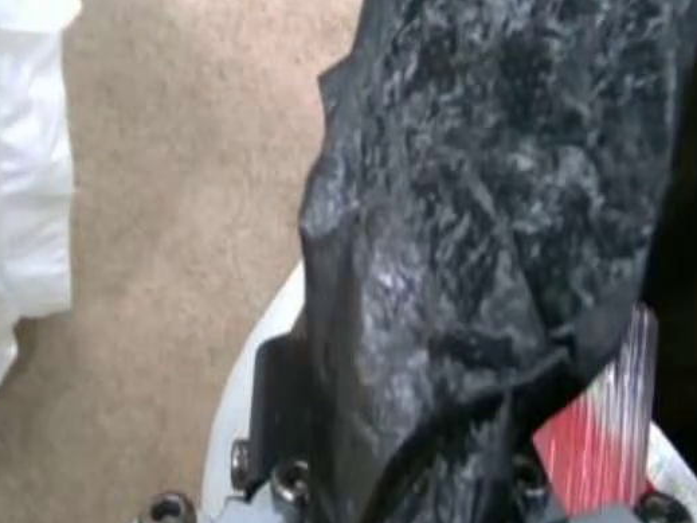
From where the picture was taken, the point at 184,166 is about 68.0 centimeters away.
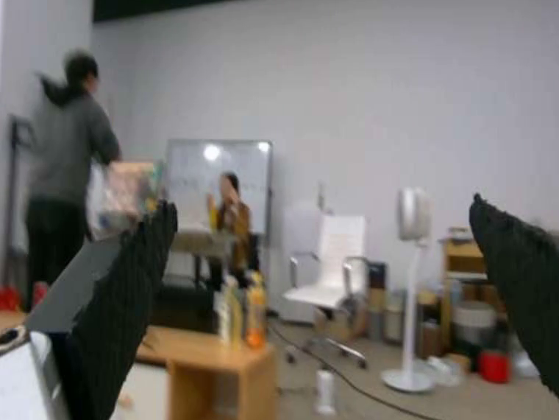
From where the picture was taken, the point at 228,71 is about 468.8 centimeters away.
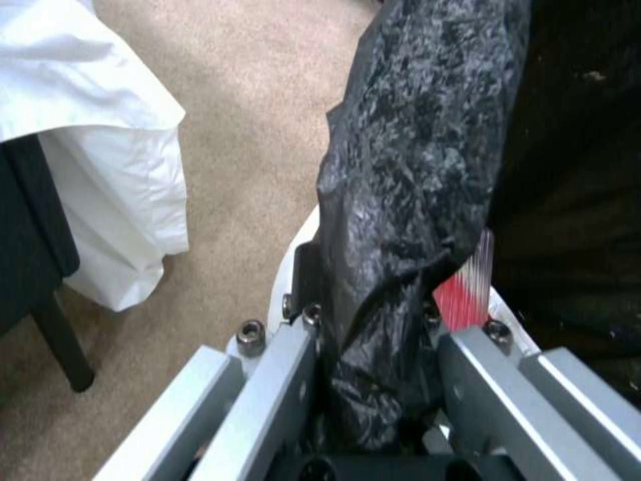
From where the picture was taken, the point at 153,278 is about 48.9 centimeters away.
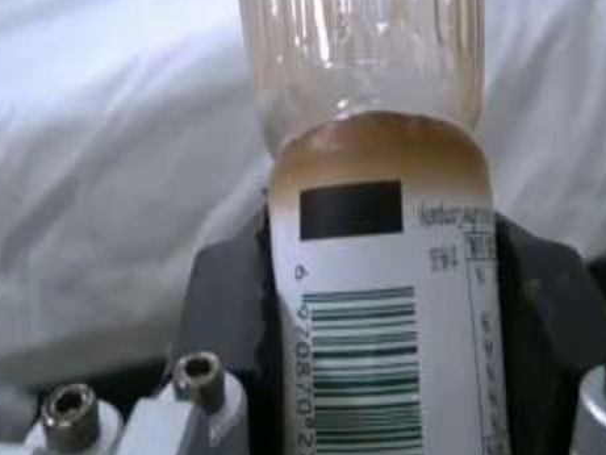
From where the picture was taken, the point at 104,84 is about 52.9 centimeters away.
